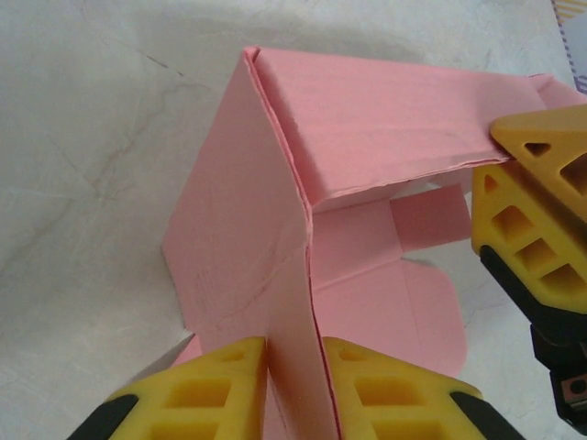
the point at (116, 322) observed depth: 13.9 centimeters.
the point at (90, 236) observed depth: 13.9 centimeters.
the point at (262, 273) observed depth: 8.7 centimeters.
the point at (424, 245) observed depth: 22.4 centimeters.
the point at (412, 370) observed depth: 7.2 centimeters.
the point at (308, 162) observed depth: 7.2 centimeters.
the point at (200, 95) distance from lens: 17.5 centimeters.
